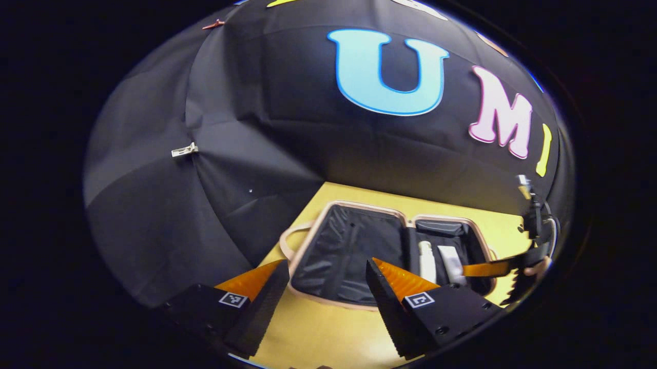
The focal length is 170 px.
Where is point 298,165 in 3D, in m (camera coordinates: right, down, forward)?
(-0.118, -0.092, 0.580)

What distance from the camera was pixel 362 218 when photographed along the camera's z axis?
0.417 m

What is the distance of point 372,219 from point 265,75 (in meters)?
0.545

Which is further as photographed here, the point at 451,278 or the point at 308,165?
the point at 308,165

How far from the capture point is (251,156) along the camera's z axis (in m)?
0.499

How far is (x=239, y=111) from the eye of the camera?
1.342ft

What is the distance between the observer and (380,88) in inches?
12.50

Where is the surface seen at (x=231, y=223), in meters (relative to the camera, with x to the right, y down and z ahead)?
(-0.358, 0.143, 0.505)

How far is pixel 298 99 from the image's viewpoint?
387mm

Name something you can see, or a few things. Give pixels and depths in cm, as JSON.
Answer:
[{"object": "bottle", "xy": [425, 260], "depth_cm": 29.6}]

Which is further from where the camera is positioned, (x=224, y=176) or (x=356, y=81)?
(x=224, y=176)

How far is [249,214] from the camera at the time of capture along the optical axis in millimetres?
560

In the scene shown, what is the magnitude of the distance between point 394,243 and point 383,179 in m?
0.276

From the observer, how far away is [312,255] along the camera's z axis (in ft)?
0.981

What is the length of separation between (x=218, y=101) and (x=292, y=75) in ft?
0.789

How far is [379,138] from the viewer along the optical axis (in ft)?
1.427

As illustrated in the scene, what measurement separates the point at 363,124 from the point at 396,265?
39.5cm

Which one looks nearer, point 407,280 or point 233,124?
point 407,280
